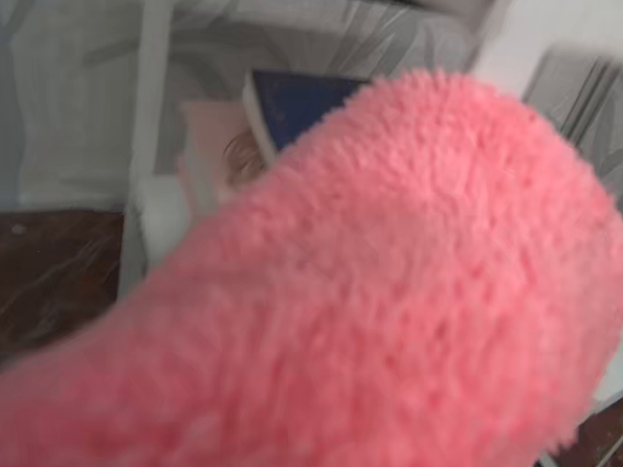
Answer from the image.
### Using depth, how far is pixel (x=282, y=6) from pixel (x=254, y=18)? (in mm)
about 31 mm

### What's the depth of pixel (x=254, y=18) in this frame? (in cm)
about 49.2 cm

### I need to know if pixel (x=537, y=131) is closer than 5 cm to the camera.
no

